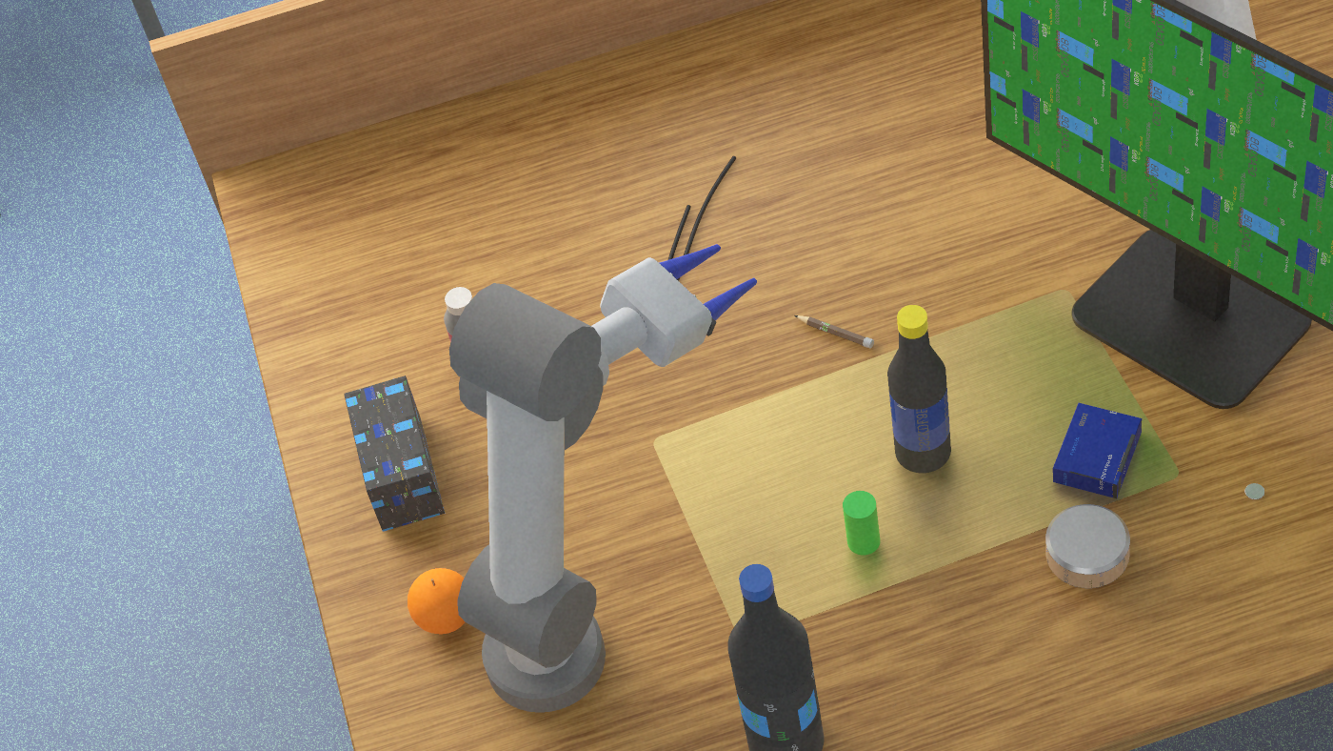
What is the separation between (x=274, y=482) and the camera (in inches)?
140.11

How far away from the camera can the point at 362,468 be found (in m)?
2.640

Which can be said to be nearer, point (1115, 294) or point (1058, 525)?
point (1058, 525)

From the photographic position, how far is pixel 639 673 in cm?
253.5

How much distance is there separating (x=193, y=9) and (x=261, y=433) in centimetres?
92.9

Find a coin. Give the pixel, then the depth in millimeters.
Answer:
(1254, 491), 2569 millimeters

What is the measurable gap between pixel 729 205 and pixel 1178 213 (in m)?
0.557

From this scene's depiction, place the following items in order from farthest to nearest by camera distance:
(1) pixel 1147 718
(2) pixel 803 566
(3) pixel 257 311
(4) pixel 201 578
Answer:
1. (4) pixel 201 578
2. (3) pixel 257 311
3. (2) pixel 803 566
4. (1) pixel 1147 718

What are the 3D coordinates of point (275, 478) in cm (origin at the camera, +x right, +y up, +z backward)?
(-56.2, -14.9, -356.3)

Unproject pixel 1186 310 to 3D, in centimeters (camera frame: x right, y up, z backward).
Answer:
(57.0, 7.1, -271.1)

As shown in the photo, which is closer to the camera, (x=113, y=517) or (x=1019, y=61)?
(x=1019, y=61)

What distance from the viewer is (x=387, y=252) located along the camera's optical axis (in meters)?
2.928

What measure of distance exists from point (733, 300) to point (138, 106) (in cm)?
184.4

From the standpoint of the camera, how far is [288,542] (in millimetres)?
3491

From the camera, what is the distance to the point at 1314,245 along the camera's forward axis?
246.3 centimetres

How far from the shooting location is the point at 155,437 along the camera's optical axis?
3.637 meters

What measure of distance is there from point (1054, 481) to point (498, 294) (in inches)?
27.18

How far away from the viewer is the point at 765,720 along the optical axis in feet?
7.744

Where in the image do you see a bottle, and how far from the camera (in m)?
(918, 396), 2.530 m
